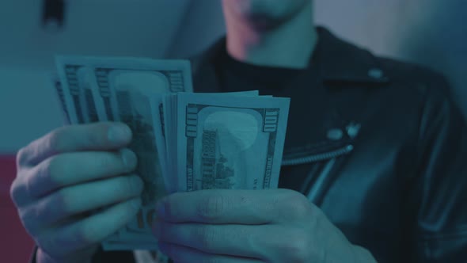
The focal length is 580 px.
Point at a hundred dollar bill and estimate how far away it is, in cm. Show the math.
Pixel: (129, 108)
Edge pixels: (115, 58), (153, 248)
Apparent size = √((153 − 115)² + (248 − 58)²) = 194 px
Real size ≈ 13.3 cm
Distance from the camera = focal length × real size ÷ apparent size = 580 × 13.3 ÷ 194 = 39.8 cm
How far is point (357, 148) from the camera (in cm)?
44.2
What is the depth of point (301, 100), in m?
0.47
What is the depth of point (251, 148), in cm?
35.5
